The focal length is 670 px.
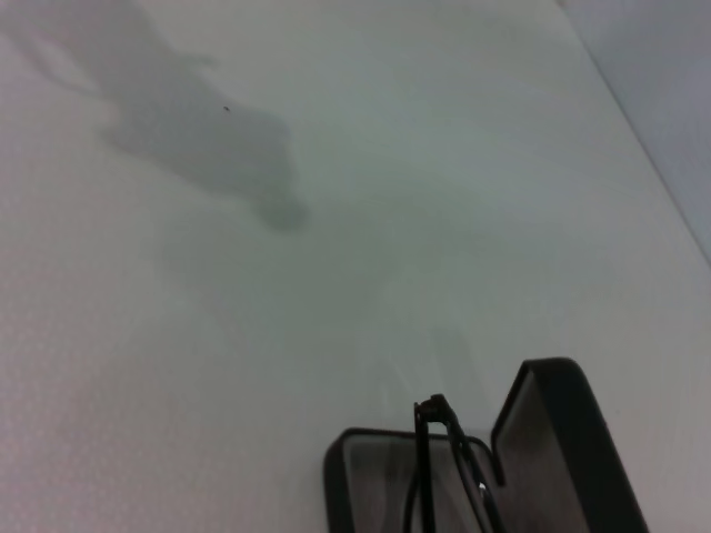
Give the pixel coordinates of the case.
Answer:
(561, 440)

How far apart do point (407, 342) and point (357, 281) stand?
0.118ft

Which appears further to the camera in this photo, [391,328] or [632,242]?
[632,242]

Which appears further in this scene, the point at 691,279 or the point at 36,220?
the point at 691,279

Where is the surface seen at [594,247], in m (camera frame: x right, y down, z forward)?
(0.139, -0.013, 0.404)

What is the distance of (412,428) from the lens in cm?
28.0

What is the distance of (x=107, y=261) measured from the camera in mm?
257

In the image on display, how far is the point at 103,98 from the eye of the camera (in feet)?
0.975

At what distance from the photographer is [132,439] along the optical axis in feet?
0.745

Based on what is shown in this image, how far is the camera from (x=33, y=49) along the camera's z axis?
29.4 cm

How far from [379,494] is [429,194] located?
0.562ft

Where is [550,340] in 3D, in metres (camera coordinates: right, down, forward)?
(0.095, 0.037, 0.343)

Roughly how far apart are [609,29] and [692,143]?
0.108 meters

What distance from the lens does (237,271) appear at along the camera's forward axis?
0.281 metres

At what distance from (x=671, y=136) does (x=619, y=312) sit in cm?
15.5

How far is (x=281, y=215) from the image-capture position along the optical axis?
30.8 cm

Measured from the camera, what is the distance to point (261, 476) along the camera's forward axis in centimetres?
24.1

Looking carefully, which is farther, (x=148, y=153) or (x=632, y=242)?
(x=632, y=242)
